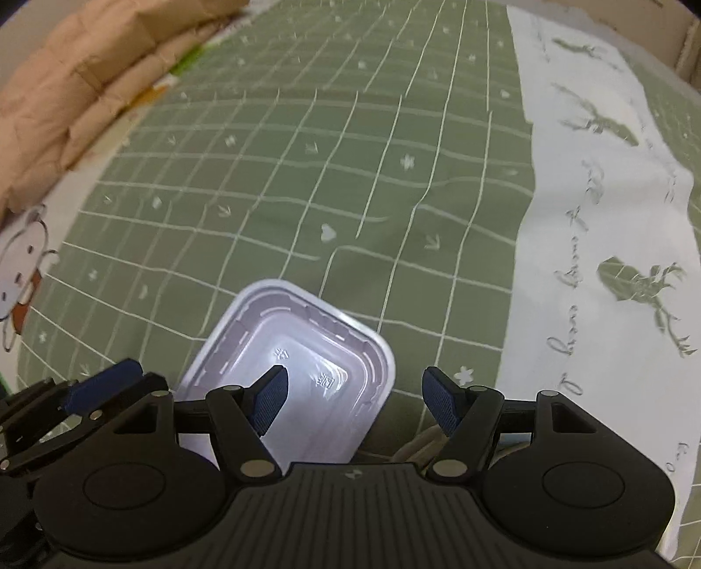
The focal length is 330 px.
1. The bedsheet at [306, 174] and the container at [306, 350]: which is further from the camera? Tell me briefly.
My answer is the bedsheet.
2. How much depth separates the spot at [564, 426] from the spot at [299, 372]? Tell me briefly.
158 millimeters more distance.
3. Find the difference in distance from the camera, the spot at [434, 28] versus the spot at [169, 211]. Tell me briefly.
Around 119 millimeters deeper.
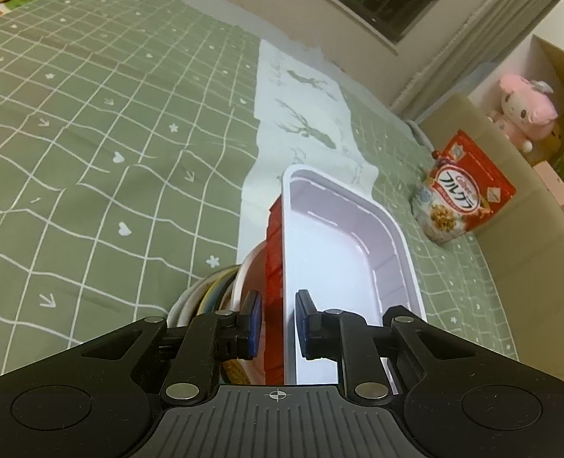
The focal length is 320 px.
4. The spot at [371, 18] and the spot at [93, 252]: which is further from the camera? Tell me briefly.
My answer is the spot at [371, 18].
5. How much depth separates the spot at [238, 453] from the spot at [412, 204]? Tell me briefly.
729 millimeters more distance.
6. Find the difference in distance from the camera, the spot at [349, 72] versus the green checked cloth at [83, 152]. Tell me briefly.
Around 1719 millimeters deeper.
